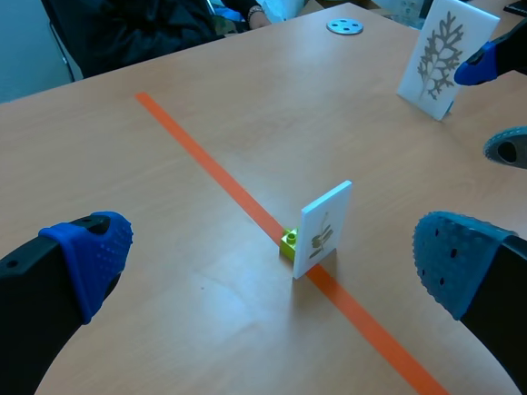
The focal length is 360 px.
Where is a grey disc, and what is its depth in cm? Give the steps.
Location: (343, 27)
Opposite edges: (326, 26), (362, 26)
Apparent size = 362 − 326 = 36 px
True size ≈ 7.0 cm
Distance = focal length × true size ÷ apparent size = 360 × 7.0 ÷ 36 = 70.0 cm
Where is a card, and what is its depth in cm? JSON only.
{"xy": [325, 226], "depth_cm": 32.1}
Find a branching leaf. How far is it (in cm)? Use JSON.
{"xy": [442, 54], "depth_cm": 47.7}
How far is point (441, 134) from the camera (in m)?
0.48
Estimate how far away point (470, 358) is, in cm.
29.5
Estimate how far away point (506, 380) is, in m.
0.28
